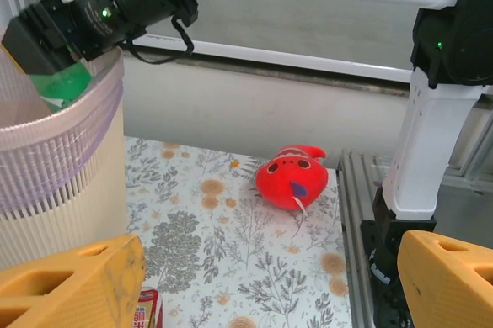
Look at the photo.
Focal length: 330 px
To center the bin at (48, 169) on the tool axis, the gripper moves 19.7cm to the left and 8.9cm down.
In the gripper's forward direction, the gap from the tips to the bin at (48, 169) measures 17.7cm.
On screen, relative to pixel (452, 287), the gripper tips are higher.
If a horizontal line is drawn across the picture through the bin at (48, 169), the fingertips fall below it.
